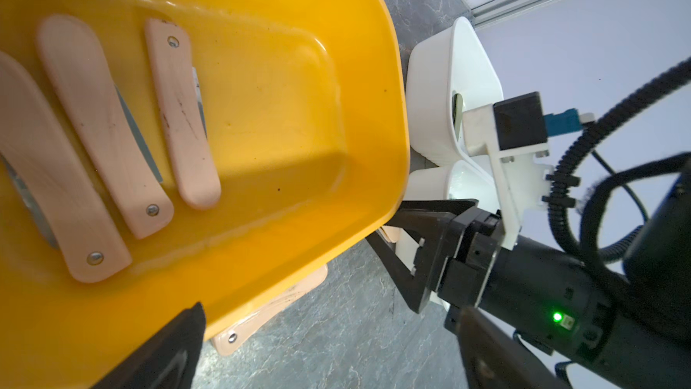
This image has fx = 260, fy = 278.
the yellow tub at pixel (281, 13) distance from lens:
0.196 meters
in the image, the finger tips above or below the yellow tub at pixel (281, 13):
below
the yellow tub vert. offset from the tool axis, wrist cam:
up: 0.101 meters
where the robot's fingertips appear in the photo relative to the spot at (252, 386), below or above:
above
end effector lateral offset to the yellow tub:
left: 0.030 meters
